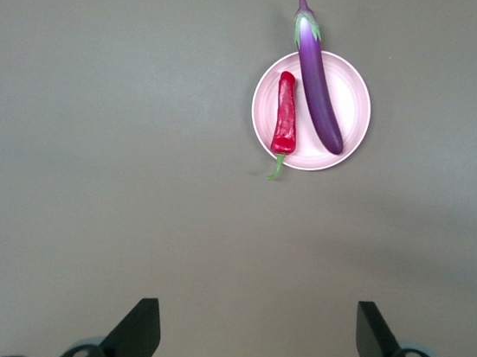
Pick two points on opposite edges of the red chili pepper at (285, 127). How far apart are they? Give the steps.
Real size ~ 15.9 cm
Opposite edges: (280, 170), (292, 75)
Size in the image = sqrt((292 - 280)**2 + (170 - 75)**2) = 96 px
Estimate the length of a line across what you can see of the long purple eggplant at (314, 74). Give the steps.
Real size ~ 3.5 cm
Opposite edges: (302, 77), (324, 72)
Size in the image = sqrt((324 - 302)**2 + (77 - 72)**2) = 23 px
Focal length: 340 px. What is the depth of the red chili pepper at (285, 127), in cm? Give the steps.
Distance = focal length * real size / size in the image = 340 * 15.9 / 96 = 56.3 cm
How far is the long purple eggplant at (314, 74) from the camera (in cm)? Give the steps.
Distance = focal length * real size / size in the image = 340 * 3.5 / 23 = 51.7 cm
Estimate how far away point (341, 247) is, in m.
0.62
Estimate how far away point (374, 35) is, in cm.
56.1
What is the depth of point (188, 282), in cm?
64.8
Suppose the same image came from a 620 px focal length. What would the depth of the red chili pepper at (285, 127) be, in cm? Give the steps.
Distance = focal length * real size / size in the image = 620 * 15.9 / 96 = 102.7 cm
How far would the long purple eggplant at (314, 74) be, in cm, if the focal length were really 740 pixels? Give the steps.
Distance = focal length * real size / size in the image = 740 * 3.5 / 23 = 112.6 cm
